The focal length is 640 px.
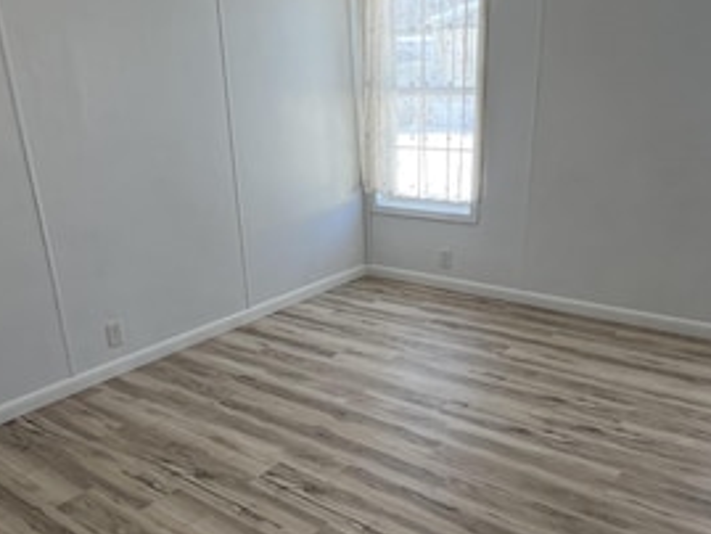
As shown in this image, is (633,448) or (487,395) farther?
(487,395)

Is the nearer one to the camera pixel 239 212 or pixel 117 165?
pixel 117 165

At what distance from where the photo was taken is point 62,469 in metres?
2.60

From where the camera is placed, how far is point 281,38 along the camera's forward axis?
4216 millimetres

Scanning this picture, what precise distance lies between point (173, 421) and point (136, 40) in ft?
6.36

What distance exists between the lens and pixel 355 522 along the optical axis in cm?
222

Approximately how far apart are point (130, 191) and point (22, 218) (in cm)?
60

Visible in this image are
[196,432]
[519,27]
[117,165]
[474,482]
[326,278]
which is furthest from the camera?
[326,278]

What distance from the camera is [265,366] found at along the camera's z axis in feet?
11.7

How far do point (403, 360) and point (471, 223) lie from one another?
134 cm

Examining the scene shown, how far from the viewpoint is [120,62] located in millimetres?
3377

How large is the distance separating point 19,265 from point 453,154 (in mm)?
2781

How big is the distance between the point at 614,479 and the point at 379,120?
3092 mm

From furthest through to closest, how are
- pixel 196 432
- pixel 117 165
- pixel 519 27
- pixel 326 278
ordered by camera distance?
pixel 326 278, pixel 519 27, pixel 117 165, pixel 196 432

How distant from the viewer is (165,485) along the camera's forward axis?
247 cm

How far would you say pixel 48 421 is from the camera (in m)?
3.01

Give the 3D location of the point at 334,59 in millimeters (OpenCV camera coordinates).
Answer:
(-157, -1360, 4619)

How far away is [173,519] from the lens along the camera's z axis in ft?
7.40

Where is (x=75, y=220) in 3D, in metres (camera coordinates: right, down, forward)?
(-1.41, -0.20, 3.25)

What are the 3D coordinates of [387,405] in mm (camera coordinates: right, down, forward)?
(148, 699, 3072)

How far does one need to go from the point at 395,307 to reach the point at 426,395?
1287mm

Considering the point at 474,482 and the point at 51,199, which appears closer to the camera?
the point at 474,482

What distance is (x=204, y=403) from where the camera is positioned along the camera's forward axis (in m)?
3.15
